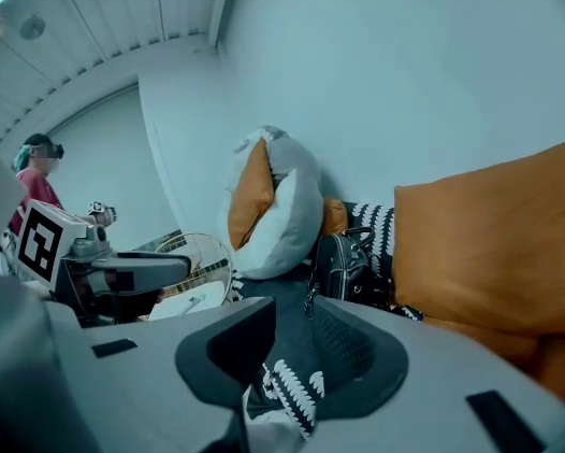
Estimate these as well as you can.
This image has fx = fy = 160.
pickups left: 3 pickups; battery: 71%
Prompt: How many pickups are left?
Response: There are 3 pickups left.

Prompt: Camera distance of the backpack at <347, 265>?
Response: 364 mm

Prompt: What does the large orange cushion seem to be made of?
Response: Fabric

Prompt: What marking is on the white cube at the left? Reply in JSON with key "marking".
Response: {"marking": "black and white square fiducial marker"}

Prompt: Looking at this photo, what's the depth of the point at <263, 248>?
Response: 664 mm

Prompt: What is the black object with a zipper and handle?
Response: A black bag

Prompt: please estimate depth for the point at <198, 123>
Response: 1549 mm

